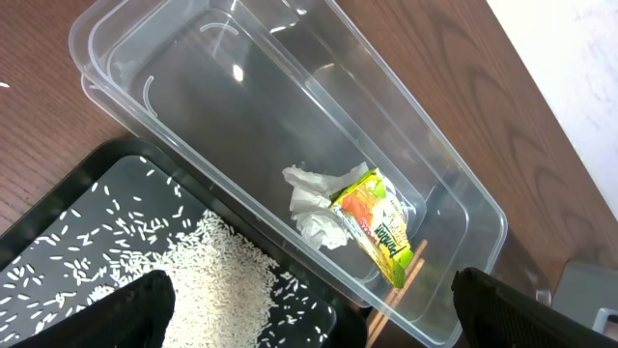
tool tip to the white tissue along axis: 0.15 m
